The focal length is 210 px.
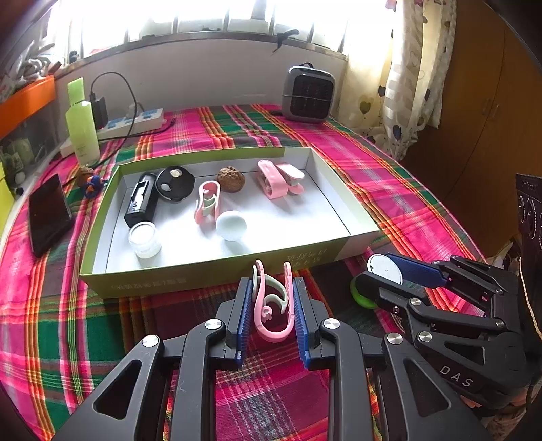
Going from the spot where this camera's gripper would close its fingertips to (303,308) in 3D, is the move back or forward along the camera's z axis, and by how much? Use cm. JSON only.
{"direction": "back", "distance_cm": 4.2}

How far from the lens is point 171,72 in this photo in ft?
1.291

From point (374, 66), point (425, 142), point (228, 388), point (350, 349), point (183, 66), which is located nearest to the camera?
point (350, 349)

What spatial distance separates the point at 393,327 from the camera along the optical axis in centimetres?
14.2

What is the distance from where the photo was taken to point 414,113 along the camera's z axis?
0.634 metres

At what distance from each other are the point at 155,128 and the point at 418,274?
466mm

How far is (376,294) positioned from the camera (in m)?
0.122

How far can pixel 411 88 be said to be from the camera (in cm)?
40.8

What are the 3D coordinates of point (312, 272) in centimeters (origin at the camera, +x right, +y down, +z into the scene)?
(3.5, 3.6, 17.1)

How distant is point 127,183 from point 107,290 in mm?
142

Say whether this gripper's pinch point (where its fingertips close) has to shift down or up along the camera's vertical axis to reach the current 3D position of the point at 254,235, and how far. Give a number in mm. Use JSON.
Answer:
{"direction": "up", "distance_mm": 30}

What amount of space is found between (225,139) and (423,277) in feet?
1.032

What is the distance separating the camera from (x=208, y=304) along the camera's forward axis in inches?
5.55

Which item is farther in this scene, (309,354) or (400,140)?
(400,140)

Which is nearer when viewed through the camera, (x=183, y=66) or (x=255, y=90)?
(x=183, y=66)

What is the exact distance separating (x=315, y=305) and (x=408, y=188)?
1.070 ft

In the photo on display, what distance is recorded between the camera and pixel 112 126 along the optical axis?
295 millimetres

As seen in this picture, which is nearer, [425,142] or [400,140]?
[400,140]

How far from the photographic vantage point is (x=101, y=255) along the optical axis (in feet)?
0.430

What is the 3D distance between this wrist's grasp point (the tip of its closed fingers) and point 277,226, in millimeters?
79

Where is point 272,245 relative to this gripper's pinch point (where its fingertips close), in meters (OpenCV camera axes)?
(0.002, -0.022, 0.053)

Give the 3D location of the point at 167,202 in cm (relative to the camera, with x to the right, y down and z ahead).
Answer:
(-10.9, -2.9, 20.0)

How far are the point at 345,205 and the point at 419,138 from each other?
0.960m

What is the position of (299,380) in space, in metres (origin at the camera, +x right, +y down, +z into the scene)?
(0.019, 0.099, 0.111)

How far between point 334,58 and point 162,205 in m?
0.742

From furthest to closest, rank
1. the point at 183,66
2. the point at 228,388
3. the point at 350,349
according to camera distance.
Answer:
the point at 183,66 > the point at 228,388 > the point at 350,349

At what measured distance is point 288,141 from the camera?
0.330 m
